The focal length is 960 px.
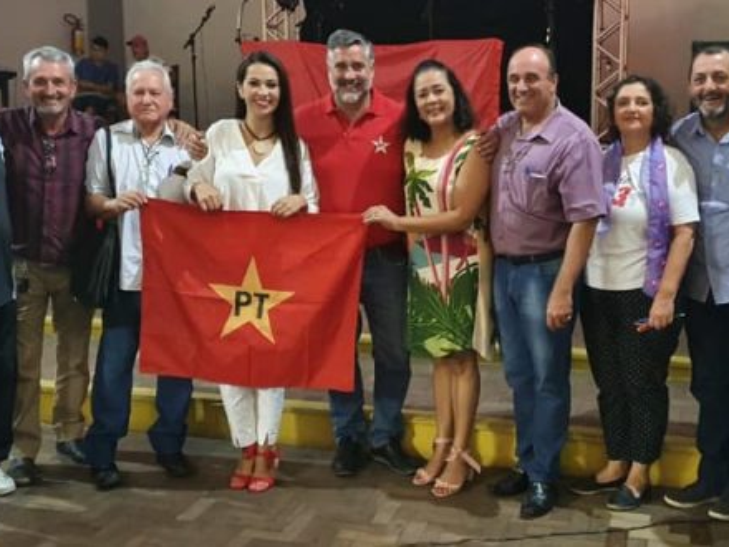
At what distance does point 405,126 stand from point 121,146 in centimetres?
100

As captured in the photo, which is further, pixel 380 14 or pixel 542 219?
pixel 380 14

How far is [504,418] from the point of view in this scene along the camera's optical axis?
3887 mm

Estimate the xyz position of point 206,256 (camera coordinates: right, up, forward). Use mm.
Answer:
(-558, 62, 3441)

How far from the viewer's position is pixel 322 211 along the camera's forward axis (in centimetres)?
342

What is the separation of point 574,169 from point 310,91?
3.90 meters

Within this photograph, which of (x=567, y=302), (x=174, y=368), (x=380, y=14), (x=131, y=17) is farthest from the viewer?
(x=131, y=17)

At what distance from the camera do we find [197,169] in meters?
3.35

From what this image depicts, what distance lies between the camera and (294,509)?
3.31m

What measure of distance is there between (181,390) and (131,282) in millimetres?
455

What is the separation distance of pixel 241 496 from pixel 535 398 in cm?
111

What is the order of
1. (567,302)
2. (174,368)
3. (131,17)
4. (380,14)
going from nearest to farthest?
(567,302) < (174,368) < (380,14) < (131,17)

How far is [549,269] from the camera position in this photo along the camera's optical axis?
9.94ft

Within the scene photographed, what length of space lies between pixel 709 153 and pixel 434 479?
4.86 feet

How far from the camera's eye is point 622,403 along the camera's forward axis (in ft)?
10.4

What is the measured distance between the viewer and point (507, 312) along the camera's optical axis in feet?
10.3

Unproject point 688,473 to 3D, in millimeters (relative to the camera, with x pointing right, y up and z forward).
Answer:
(1150, -709, 3338)

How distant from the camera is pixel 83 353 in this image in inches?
145

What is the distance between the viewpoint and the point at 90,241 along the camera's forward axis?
3426mm

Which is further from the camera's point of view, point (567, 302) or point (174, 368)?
point (174, 368)

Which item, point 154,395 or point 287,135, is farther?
point 154,395

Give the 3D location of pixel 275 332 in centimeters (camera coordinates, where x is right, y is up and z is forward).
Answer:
(-31, -21, 342)

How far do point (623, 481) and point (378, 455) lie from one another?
916mm
